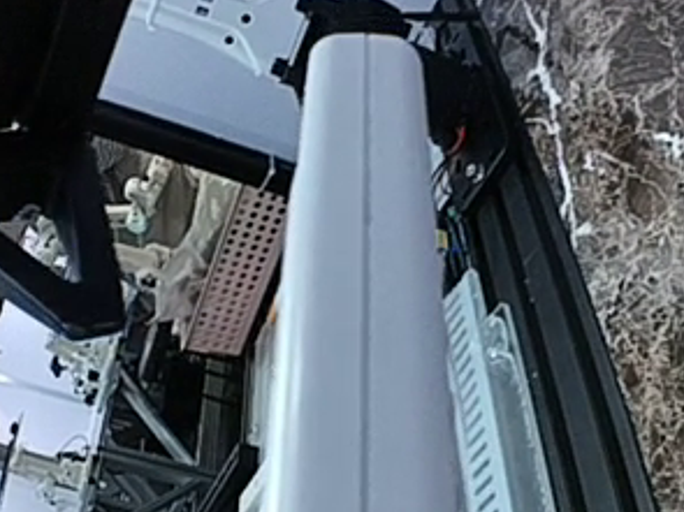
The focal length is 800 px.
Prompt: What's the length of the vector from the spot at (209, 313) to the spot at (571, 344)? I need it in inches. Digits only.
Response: 28.5

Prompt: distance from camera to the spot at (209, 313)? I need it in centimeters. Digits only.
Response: 104.9

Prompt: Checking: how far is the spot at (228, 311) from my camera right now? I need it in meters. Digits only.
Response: 1.048

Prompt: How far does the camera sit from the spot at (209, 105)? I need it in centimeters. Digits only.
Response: 82.5

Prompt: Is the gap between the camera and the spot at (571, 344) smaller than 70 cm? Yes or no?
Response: Yes.

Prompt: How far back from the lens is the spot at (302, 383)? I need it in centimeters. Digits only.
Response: 7.0

